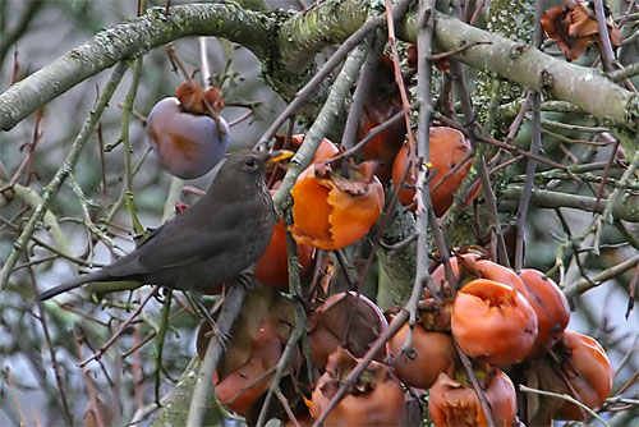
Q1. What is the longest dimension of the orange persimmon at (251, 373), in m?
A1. Approx. 0.06 metres

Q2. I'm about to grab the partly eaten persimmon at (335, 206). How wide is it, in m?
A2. Approx. 0.07 metres

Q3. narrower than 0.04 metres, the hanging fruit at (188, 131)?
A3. No

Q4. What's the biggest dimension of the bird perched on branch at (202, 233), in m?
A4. Approx. 0.26 metres

